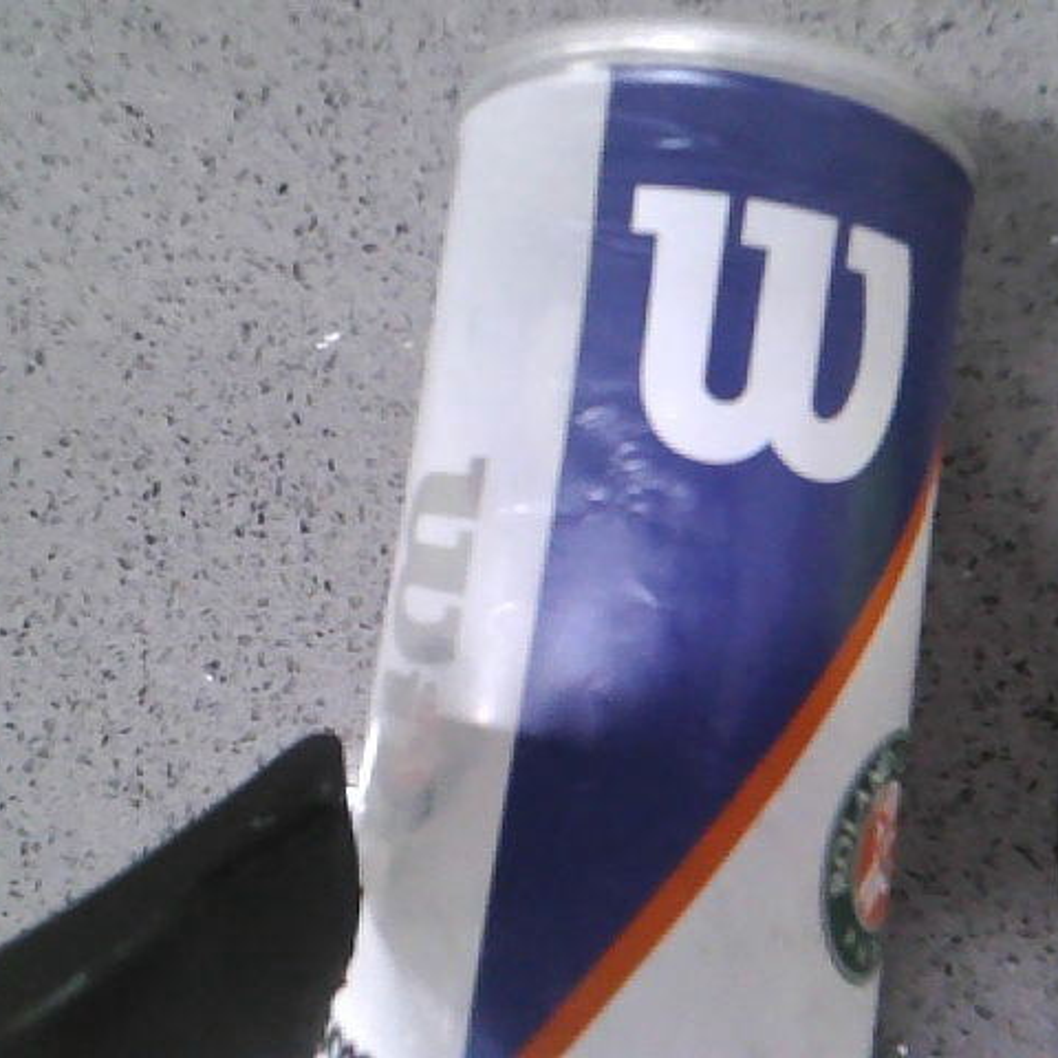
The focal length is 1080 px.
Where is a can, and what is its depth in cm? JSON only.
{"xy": [633, 765], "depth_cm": 11.9}
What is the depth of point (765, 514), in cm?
12.2
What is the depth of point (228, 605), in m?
0.20
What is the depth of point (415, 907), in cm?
12.3
